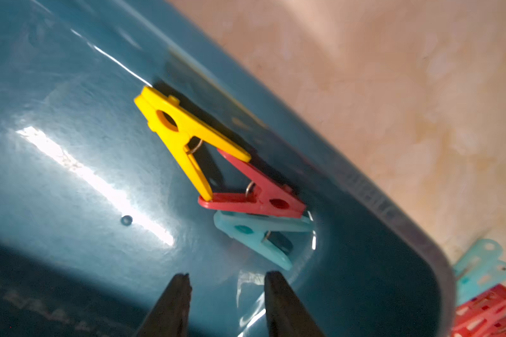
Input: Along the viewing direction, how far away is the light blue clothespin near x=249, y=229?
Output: It's roughly 123 mm from the lens.
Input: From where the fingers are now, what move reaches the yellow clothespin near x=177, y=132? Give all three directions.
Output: To get to the yellow clothespin near x=177, y=132: 22 mm left, 58 mm up and 31 mm forward.
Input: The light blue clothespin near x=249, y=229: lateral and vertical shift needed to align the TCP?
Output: Move the gripper 14 mm right and 4 mm up.
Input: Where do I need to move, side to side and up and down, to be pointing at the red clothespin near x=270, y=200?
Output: Slide 24 mm right and 24 mm up.
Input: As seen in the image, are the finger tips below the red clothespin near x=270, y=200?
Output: Yes.
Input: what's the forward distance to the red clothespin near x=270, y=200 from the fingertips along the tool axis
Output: 32 mm forward.
